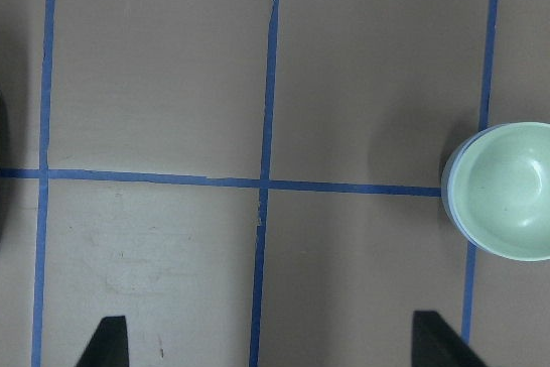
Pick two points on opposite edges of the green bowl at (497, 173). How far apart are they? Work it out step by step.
True size ≈ 12.8 cm
Edge pixels: (495, 126), (495, 253)
Apparent size = 253 - 126 = 127 px
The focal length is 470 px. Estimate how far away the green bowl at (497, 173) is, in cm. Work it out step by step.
Distance from the camera = focal length · true size / apparent size = 470 · 12.8 / 127 = 47.4 cm
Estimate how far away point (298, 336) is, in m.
0.522
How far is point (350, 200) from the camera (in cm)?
51.6
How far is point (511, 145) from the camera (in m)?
0.499
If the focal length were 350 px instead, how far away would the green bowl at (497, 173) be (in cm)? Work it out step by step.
Distance from the camera = focal length · true size / apparent size = 350 · 12.8 / 127 = 35.3 cm
